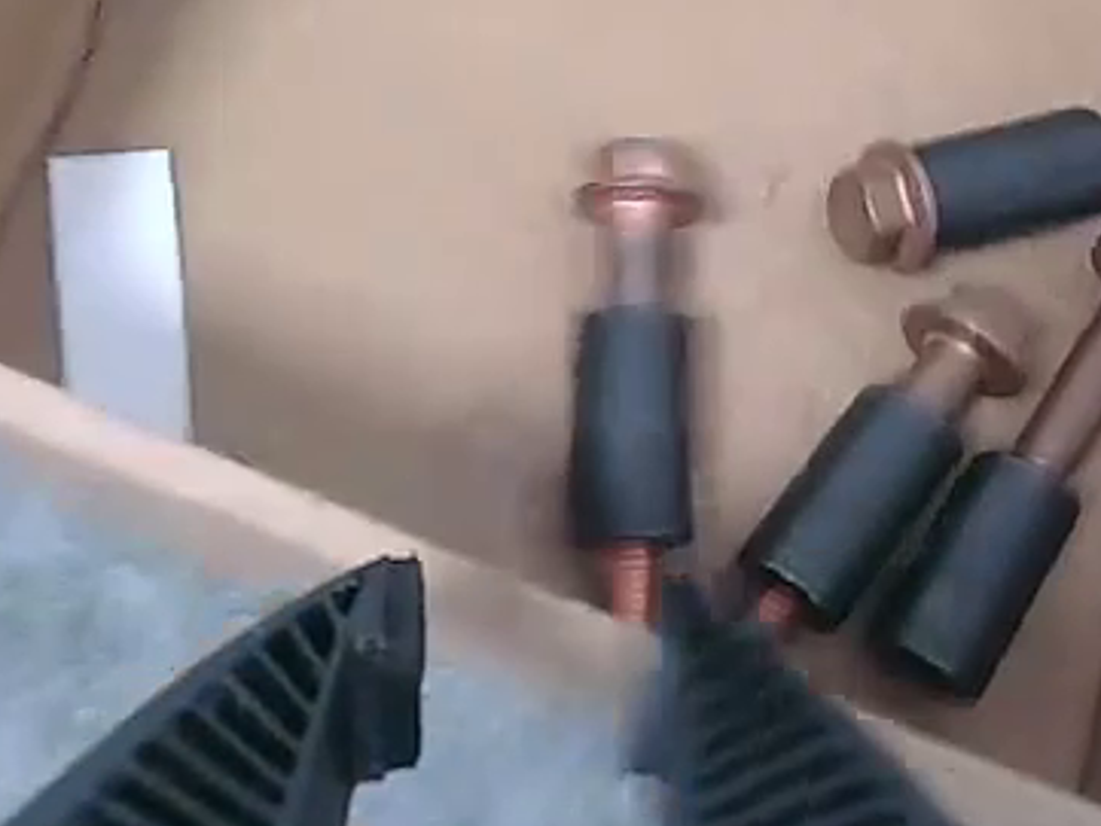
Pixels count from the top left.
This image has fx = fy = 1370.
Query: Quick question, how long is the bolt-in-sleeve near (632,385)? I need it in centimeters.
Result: About 3.6 cm, I think.
